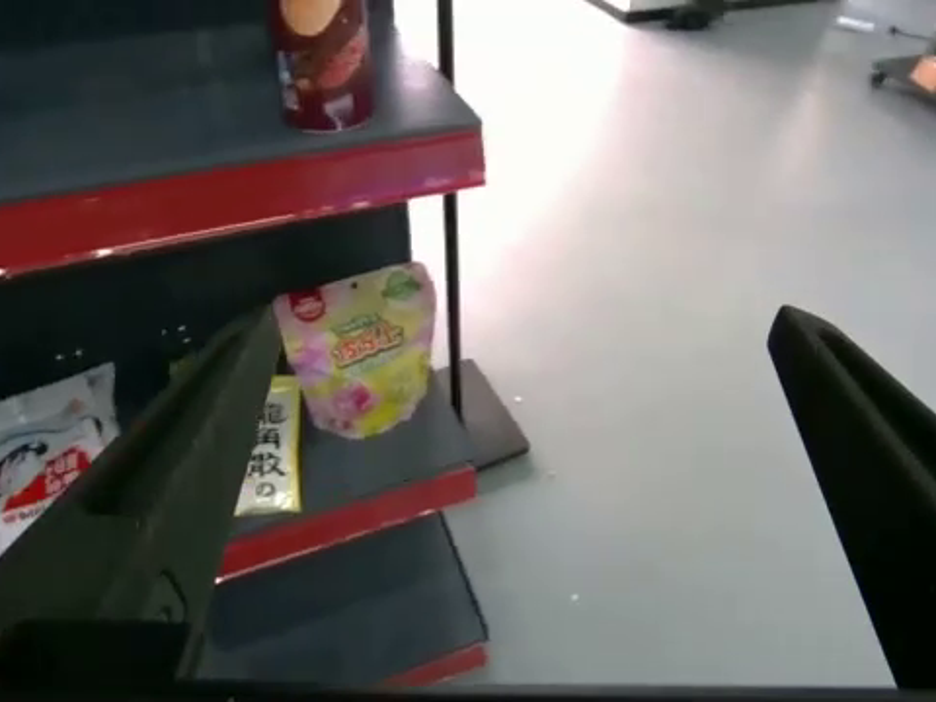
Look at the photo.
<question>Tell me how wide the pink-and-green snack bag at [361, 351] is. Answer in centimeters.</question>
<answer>15.6 cm</answer>
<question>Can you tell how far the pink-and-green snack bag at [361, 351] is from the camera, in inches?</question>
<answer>28.1 in</answer>
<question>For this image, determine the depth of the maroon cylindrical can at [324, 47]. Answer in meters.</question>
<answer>0.403 m</answer>
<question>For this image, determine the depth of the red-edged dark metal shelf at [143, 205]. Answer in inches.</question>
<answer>15.6 in</answer>
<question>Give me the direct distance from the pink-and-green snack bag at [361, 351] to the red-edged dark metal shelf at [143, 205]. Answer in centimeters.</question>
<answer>34.0 cm</answer>
